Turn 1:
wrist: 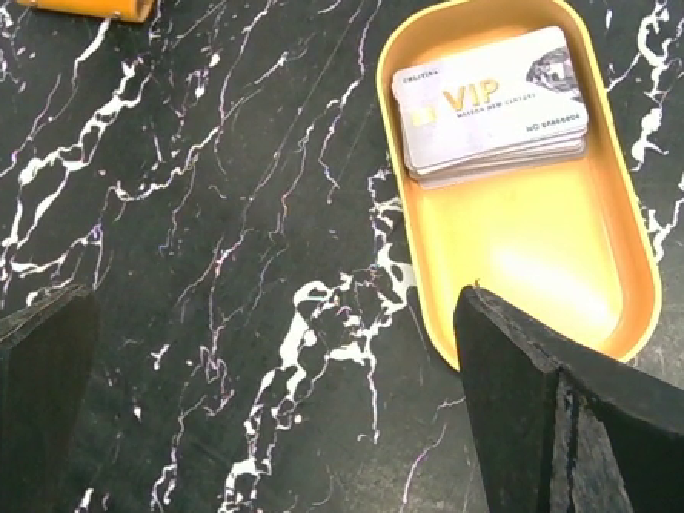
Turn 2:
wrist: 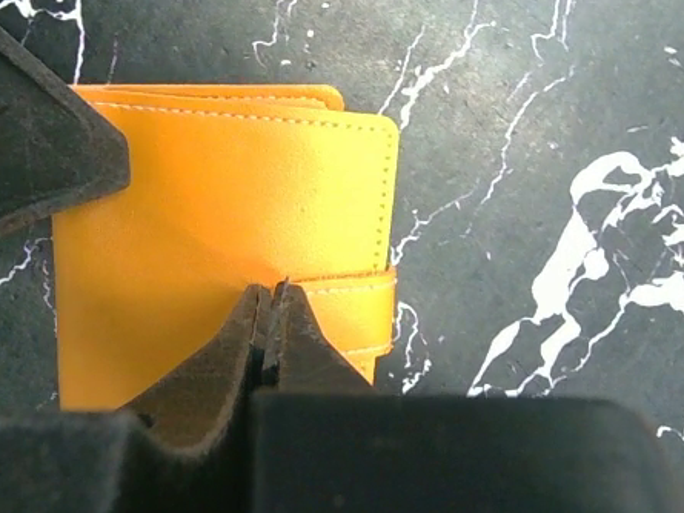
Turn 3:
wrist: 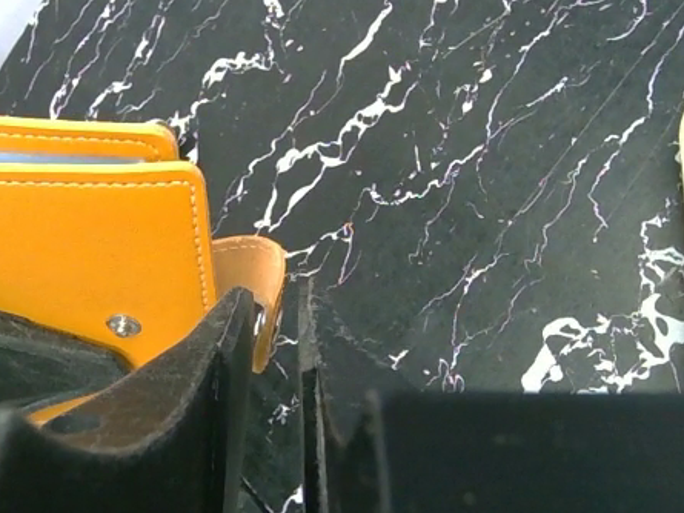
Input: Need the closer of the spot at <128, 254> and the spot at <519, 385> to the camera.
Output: the spot at <128, 254>
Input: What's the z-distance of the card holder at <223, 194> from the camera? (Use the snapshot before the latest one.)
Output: roughly 15.6 cm
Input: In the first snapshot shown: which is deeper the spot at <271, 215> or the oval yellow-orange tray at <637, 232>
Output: the spot at <271, 215>
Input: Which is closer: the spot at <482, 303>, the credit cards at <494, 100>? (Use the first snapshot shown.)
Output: the spot at <482, 303>
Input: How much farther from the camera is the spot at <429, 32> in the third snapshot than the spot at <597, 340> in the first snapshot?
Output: 11.6 cm
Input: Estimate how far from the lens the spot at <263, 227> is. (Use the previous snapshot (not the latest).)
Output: roughly 15.8 cm
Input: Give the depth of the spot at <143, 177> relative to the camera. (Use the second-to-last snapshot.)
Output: roughly 15.4 cm
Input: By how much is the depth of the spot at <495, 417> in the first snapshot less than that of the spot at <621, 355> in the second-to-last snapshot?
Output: 7.6 cm
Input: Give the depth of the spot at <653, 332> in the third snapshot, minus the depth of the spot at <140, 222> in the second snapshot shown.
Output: 19.9 cm
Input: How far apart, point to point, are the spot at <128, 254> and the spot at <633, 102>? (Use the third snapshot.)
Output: roughly 32.3 cm
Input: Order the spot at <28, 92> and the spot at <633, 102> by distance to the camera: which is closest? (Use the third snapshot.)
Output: the spot at <633, 102>
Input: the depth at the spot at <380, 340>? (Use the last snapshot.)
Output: roughly 42.1 cm
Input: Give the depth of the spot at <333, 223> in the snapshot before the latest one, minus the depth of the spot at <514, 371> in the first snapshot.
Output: 5.2 cm
